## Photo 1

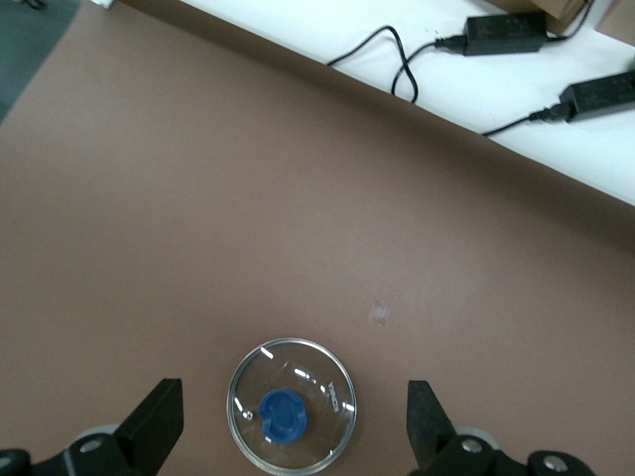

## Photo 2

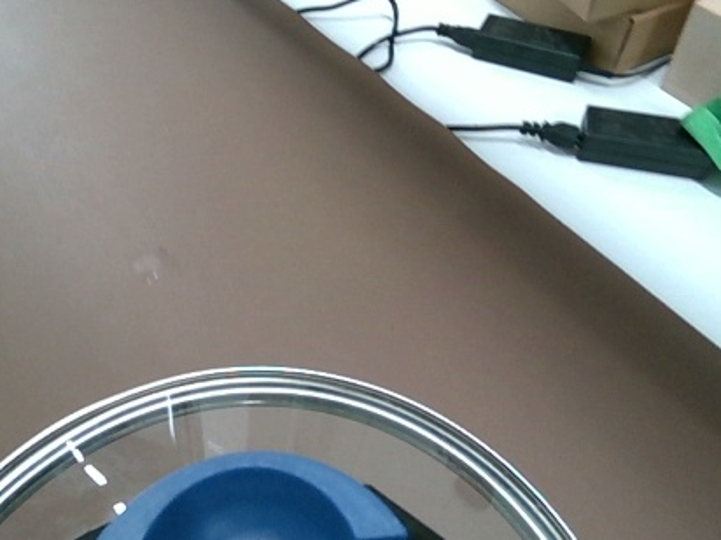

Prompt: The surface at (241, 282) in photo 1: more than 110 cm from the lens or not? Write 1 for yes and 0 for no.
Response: 0

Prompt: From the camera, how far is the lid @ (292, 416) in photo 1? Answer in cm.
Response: 46.0

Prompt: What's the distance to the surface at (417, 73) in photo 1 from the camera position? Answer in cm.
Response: 57.3

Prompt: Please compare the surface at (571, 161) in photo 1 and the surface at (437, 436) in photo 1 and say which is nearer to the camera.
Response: surface at (437, 436) in photo 1

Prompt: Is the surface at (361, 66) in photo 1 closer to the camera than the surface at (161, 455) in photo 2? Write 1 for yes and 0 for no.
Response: 0

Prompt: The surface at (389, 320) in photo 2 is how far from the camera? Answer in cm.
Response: 48.6

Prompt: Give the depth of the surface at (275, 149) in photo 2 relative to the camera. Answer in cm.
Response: 59.7

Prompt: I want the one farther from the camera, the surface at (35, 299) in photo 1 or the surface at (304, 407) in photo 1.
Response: surface at (35, 299) in photo 1

